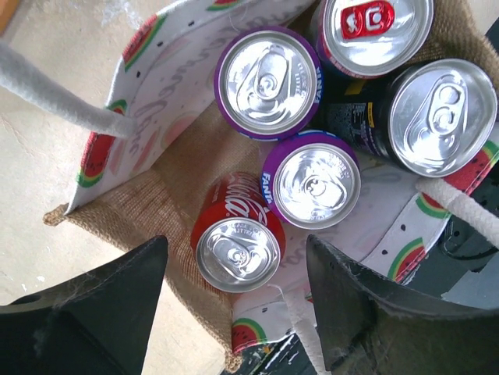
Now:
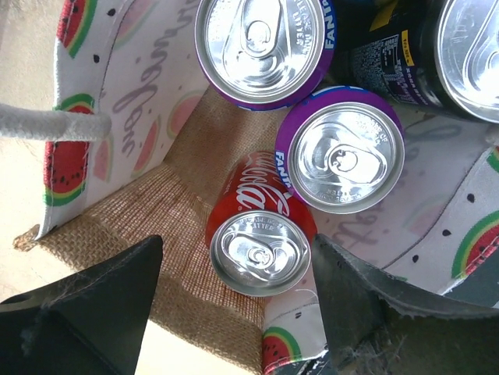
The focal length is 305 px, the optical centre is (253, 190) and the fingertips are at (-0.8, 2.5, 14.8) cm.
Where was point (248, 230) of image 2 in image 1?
[232, 233]
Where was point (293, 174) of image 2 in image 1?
[276, 192]
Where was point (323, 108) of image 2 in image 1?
[306, 145]
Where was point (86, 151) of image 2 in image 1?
[111, 145]
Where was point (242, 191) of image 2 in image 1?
[230, 201]
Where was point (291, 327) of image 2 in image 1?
[259, 319]
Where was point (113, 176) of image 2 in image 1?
[119, 172]
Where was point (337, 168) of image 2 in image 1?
[310, 192]
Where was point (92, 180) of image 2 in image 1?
[107, 171]
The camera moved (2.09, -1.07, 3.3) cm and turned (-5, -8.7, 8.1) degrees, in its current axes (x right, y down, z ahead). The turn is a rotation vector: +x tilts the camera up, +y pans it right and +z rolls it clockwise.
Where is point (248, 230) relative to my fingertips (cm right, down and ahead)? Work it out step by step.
Match in image 1: (232, 233)
Lens distortion: small
Without the rotation = (232, 233) rotated by (5, 8.7, -8.1) degrees = (283, 205)
Shift in x = 283 - 248 = 35 px
Pixels from centre = 283 - 253 = 30 px
Depth = (focal length * move right - pixels from centre * move ahead) / shift = (305 * 2.09 - 30 * 3.3) / 35 = (637.45 - 99) / 35 = 538.45 / 35 = 15.4 cm
Right of the camera = (x - centre x) * depth / focal length = (248 - 253) * 15.4 / 305 = -0.3 cm
Down from the camera = (y - centre y) * depth / focal length = (230 - 190) * 15.4 / 305 = 2.0 cm
Offset = (right, down, depth) - fingertips = (-0.3, 2.0, 15.4) - (-0.8, 2.5, 14.8) = (0.5, -0.5, 0.6) cm
Is that point where the fingertips would close? maybe
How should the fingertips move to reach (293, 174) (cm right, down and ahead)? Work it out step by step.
Match in image 1: (276, 192)
Lens distortion: small
Without the rotation = (276, 192) rotated by (5, 8.7, -8.1) degrees = (322, 158)
Shift in x = 322 - 293 = 29 px
Pixels from centre = 322 - 253 = 69 px
Depth = (focal length * move right - pixels from centre * move ahead) / shift = (305 * 2.09 - 69 * 3.3) / 29 = (637.45 - 227.7) / 29 = 409.75 / 29 = 14.1 cm
Right of the camera = (x - centre x) * depth / focal length = (293 - 253) * 14.1 / 305 = 1.8 cm
Down from the camera = (y - centre y) * depth / focal length = (174 - 190) * 14.1 / 305 = -0.7 cm
Offset = (right, down, depth) - fingertips = (1.8, -0.7, 14.1) - (-0.8, 2.5, 14.8) = (2.6, -3.2, -0.7) cm
Is that point where the fingertips would close? no
